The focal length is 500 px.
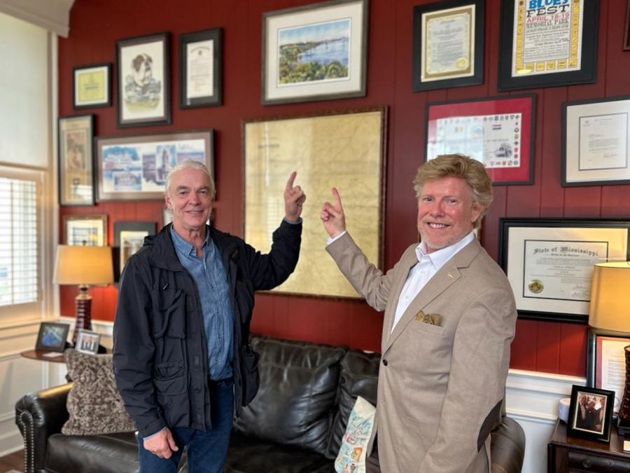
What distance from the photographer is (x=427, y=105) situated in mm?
2760

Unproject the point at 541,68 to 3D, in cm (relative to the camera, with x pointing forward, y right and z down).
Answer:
(251, 114, -85)

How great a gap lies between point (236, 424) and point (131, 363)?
1.26 m

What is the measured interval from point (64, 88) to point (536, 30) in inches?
139

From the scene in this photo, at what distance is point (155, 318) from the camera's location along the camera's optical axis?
5.76 ft

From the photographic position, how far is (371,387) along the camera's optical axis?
8.30 ft

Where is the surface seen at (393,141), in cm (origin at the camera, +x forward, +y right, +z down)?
(287, 45, -55)

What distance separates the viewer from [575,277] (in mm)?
2428

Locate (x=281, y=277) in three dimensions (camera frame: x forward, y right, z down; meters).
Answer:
(2.19, -0.15, 0.18)

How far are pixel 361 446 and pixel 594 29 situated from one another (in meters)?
2.26

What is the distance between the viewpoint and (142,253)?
180 cm

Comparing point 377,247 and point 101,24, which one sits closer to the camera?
point 377,247

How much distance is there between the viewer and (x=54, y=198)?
4133mm

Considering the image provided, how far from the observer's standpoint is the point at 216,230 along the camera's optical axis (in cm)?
208

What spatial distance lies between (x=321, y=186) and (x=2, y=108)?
255cm

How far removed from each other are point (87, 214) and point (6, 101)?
1.00 meters

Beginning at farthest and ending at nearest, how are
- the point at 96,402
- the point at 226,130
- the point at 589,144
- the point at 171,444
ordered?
the point at 226,130 > the point at 96,402 > the point at 589,144 > the point at 171,444

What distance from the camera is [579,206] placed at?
2.44 m

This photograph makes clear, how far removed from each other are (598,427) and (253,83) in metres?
2.70

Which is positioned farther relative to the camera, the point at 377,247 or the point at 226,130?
the point at 226,130

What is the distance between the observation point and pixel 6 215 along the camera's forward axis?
3762 mm

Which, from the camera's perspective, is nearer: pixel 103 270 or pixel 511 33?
pixel 511 33

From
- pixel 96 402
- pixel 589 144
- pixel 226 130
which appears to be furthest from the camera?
pixel 226 130
